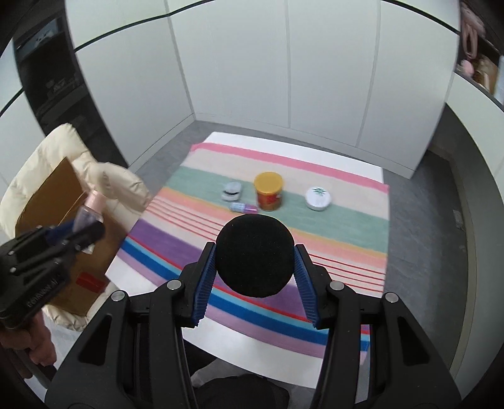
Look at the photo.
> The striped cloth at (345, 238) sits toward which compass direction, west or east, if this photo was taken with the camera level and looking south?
west
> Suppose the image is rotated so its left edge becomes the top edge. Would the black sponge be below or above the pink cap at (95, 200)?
below
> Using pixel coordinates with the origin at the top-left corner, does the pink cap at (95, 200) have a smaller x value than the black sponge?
yes
